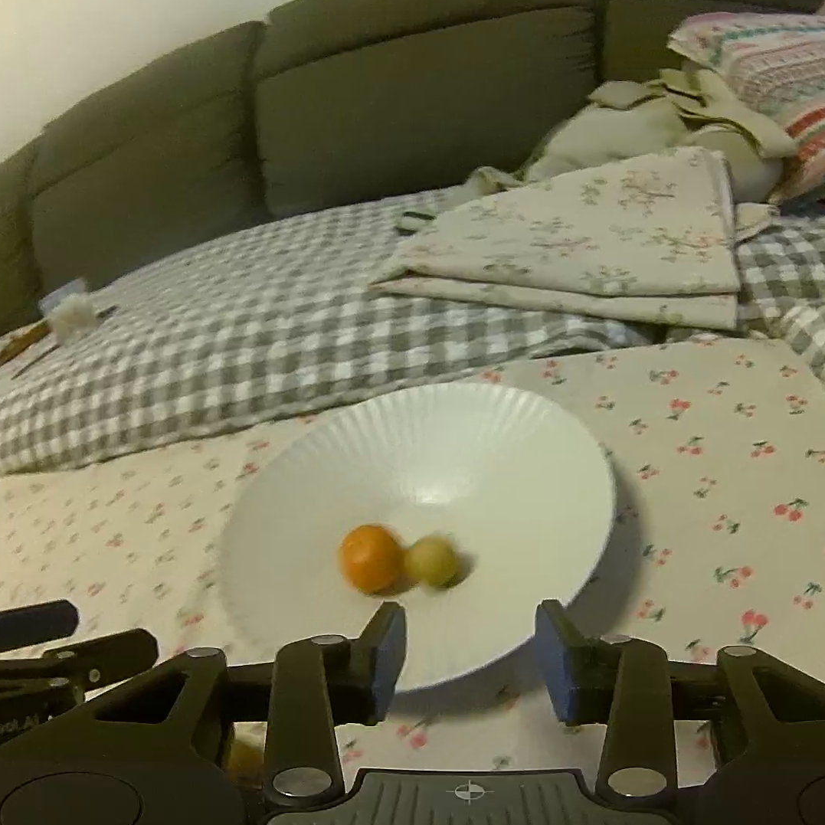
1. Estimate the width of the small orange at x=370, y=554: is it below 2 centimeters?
no
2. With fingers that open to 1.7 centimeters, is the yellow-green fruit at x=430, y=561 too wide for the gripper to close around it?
yes
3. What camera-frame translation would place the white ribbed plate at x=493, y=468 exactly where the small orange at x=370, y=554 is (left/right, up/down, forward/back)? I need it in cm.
6.4 centimeters left, 4.5 centimeters down, 4.4 centimeters back
